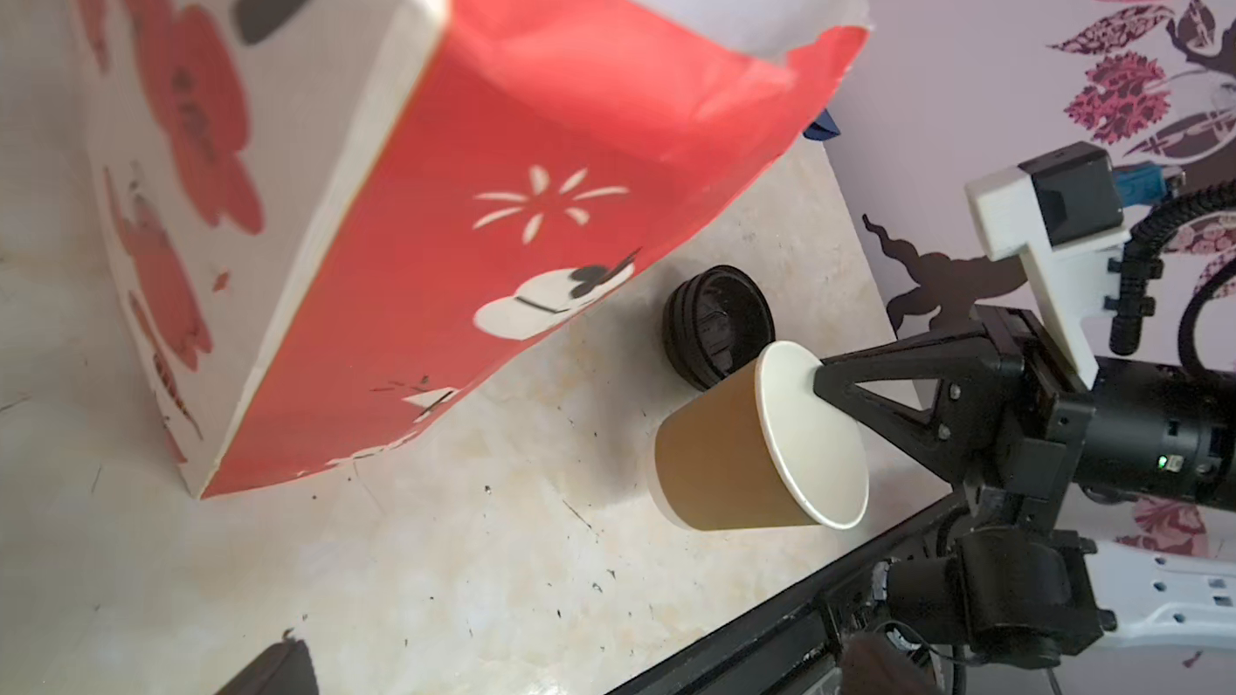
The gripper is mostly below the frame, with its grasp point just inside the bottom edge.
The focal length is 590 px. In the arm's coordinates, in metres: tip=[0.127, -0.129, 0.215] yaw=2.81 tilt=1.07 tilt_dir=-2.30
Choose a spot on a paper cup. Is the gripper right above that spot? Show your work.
Paper cup: pixel (750, 445)
Spot straight below the gripper: (288, 671)
Offset right in the picture ≈ 0.161 m
Offset up in the picture ≈ 0.087 m
Picture right, in the arm's axes = (cos(yaw), sin(yaw)) = (cos(2.81), sin(2.81)) = (-0.946, 0.326)
Picture up, in the arm's axes = (-sin(yaw), cos(yaw)) = (-0.326, -0.946)
Move = offset right × picture right + offset up × picture up = 0.161 × (-0.946, 0.326) + 0.087 × (-0.326, -0.946) = (-0.181, -0.030) m
Goal = tip + move = (0.127, -0.129) + (-0.181, -0.030) = (-0.054, -0.159) m
Length of the move = √((-0.181)² + (-0.030)²) = 0.183 m
Lined up (within 0.02 m)? 0.183 ≥ 0.02, so no
